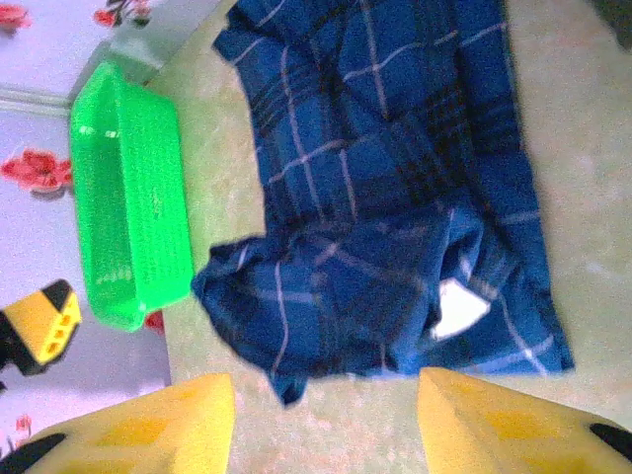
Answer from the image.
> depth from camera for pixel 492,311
Roughly 24.5 cm.
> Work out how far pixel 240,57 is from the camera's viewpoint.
That's 39.1 cm.
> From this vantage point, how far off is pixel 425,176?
Estimated at 25.1 cm.
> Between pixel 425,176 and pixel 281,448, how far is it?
~37.7 cm
